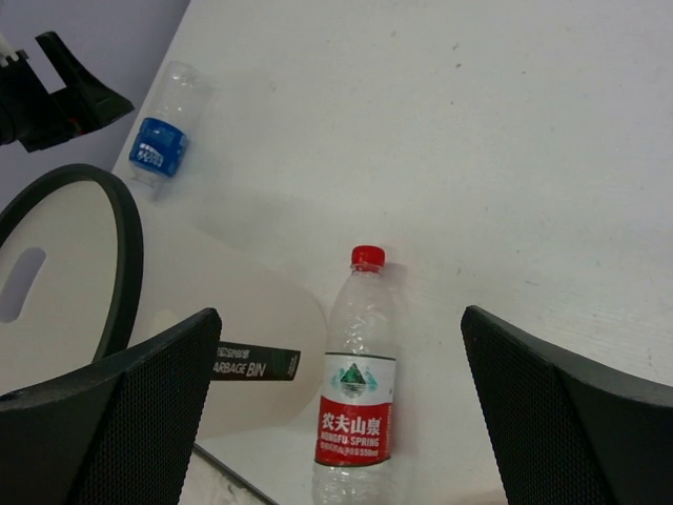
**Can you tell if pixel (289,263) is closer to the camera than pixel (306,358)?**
No.

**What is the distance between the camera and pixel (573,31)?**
Approximately 394 millimetres.

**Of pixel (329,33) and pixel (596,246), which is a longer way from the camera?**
Pixel (329,33).

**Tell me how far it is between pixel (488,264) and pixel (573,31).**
Approximately 244 millimetres.

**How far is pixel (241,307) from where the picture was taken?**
Approximately 316 millimetres.

